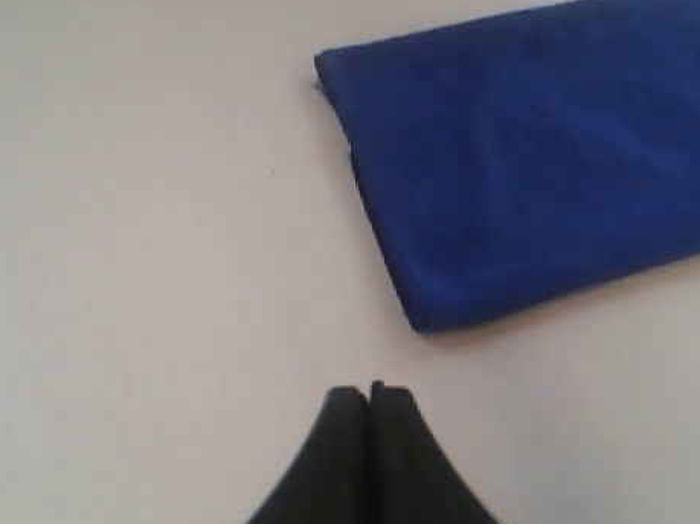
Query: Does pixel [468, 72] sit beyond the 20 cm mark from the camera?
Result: Yep
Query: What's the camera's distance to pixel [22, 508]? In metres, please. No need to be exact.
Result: 0.33 m
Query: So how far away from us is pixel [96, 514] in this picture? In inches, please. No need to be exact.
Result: 13 in
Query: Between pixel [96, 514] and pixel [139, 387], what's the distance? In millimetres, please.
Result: 58 mm
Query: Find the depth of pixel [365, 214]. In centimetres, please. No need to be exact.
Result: 42 cm
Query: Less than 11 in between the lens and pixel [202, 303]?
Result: Nope
